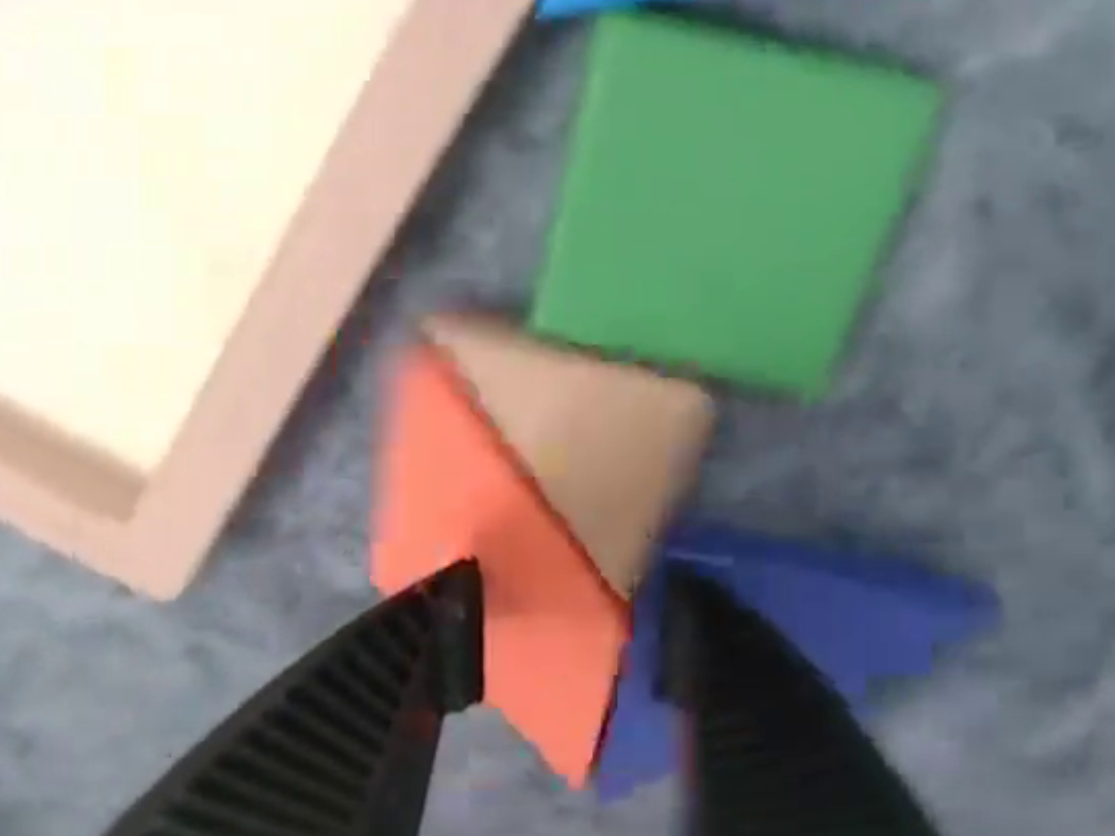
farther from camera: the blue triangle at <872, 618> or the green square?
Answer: The blue triangle
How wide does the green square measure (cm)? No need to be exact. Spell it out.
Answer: Three centimetres
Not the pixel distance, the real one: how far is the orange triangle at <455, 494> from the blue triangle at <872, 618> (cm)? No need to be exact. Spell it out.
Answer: Six centimetres
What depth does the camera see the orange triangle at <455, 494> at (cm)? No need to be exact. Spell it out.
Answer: Twelve centimetres
